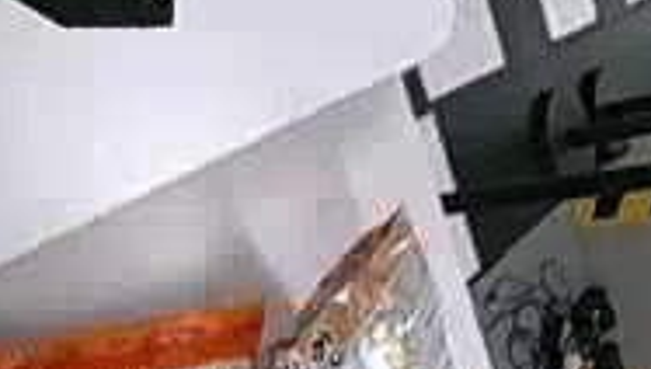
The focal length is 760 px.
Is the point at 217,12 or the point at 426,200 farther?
the point at 426,200

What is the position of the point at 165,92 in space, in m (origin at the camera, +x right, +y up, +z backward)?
(-0.067, 0.039, -0.343)

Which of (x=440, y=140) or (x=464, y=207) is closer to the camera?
(x=464, y=207)

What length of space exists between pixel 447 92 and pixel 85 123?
158.3 cm

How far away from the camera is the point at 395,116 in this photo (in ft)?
1.823

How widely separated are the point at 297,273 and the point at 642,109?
7.464ft

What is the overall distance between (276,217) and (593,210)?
195.6 cm

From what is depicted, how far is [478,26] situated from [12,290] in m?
1.788

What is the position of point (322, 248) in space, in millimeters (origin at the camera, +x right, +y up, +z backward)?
(-1, -40, -475)

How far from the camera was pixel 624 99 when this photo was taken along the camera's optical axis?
2683mm

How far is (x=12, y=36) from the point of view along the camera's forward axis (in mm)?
299

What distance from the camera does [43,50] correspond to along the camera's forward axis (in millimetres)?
307

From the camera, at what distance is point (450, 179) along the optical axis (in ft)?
5.924

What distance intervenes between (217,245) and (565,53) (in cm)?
214.9

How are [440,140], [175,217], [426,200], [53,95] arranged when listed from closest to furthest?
[53,95] < [175,217] < [426,200] < [440,140]

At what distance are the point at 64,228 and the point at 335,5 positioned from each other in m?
0.199

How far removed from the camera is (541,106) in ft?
7.113

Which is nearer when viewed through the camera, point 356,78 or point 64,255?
point 64,255

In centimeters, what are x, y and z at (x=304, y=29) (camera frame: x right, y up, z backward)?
(-0.9, 8.1, -41.0)

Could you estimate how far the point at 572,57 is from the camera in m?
2.399

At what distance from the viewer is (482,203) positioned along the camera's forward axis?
1.526 metres

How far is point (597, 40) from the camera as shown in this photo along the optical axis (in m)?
2.562

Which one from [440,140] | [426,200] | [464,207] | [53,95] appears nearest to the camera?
[53,95]
